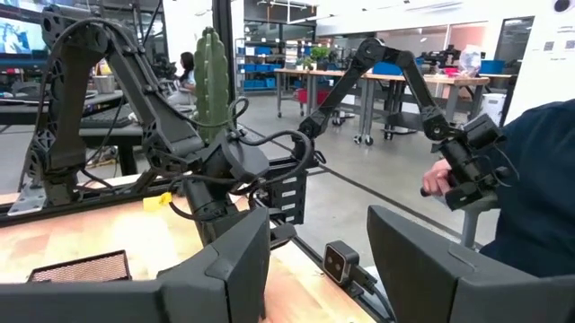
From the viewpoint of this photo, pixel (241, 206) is 637 millimetres away.
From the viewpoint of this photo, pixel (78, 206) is 593 millimetres away.
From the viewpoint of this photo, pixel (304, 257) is 475 millimetres away.
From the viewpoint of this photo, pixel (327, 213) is 2325 millimetres away.
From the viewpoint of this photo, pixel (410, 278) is 76 millimetres away.
